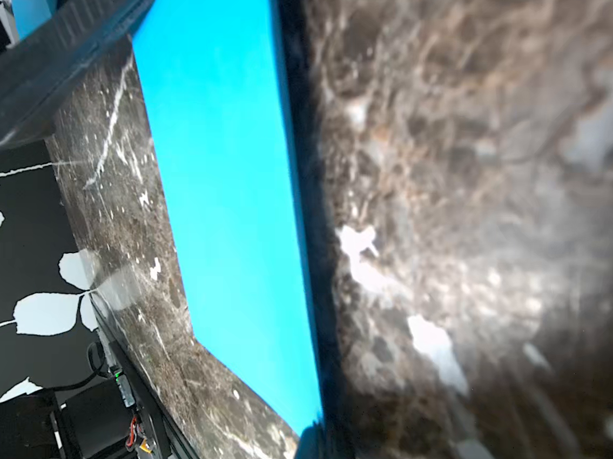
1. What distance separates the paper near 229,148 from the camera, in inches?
3.7 in
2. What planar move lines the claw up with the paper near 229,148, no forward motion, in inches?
1.0 in to the left and 2.5 in up
